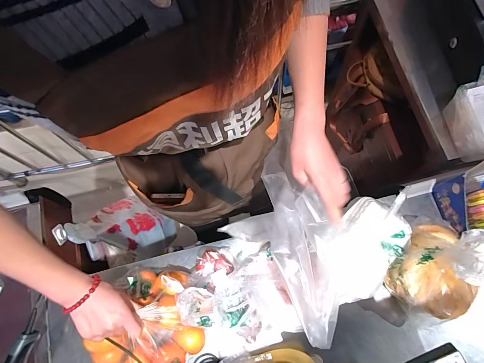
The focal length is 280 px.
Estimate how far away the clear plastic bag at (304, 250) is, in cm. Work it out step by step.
Edges: (293, 182), (313, 347)
Actual span ≈ 24.6 cm
Span in the image = √((313 − 293)² + (347 − 182)²) = 166 px
Depth = focal length × actual span ÷ span in the image = 280 × 24.6 ÷ 166 = 41.5 cm
